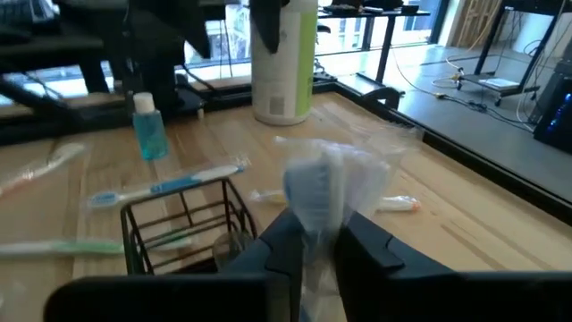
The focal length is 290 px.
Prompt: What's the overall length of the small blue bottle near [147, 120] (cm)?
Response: 9cm

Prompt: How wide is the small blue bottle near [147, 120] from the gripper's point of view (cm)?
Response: 4cm

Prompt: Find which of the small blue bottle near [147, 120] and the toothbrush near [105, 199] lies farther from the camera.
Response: the small blue bottle

